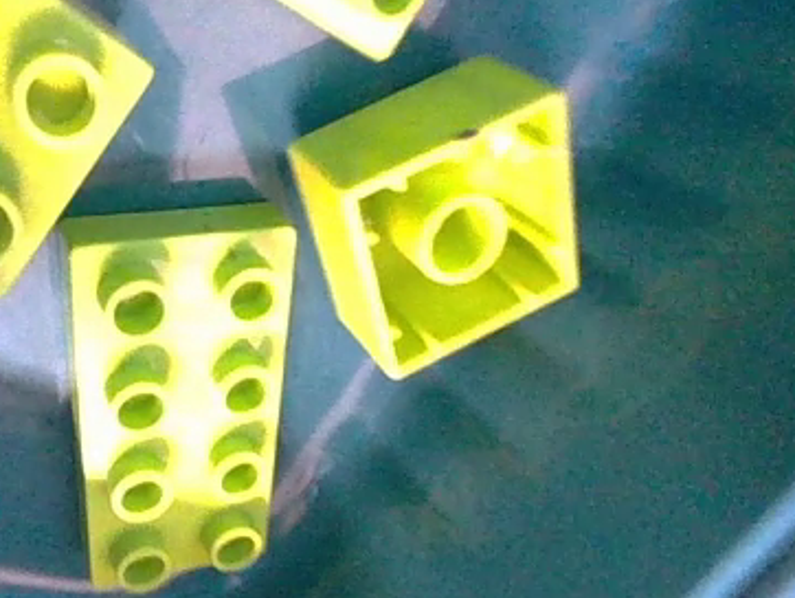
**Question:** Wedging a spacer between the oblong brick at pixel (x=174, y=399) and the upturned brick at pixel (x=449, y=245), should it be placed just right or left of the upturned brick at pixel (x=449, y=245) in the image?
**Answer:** left

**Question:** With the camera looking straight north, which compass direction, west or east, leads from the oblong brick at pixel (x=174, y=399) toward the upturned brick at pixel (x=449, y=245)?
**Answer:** east

